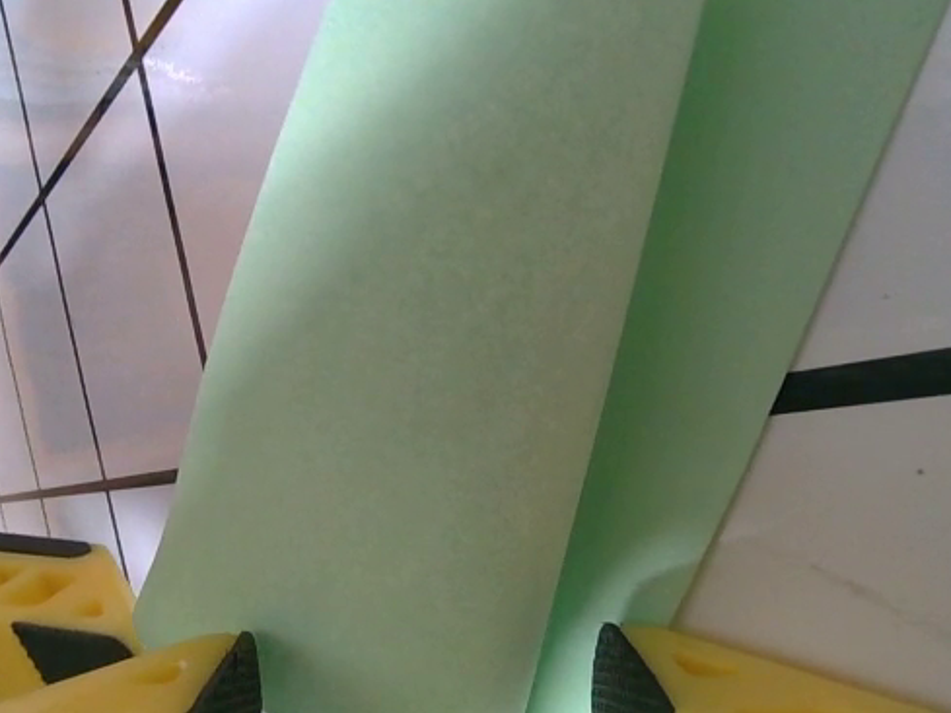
(1) Where's the green paper at pixel <825, 4> relative to you, gripper frame, all three ways? Roughly is fine.
Solution: 35 mm right, 73 mm up and 8 mm forward.
